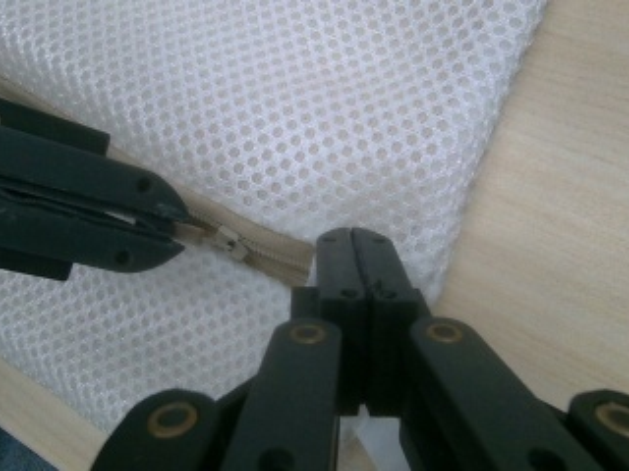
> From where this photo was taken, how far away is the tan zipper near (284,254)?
approx. 11.2 centimetres
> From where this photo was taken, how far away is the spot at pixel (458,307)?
approx. 10.5 centimetres
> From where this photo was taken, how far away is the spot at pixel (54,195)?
approx. 9.7 centimetres
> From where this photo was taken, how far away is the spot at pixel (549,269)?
approx. 10.1 centimetres
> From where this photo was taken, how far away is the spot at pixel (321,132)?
approx. 10.8 centimetres
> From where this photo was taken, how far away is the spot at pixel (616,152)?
approx. 9.9 centimetres
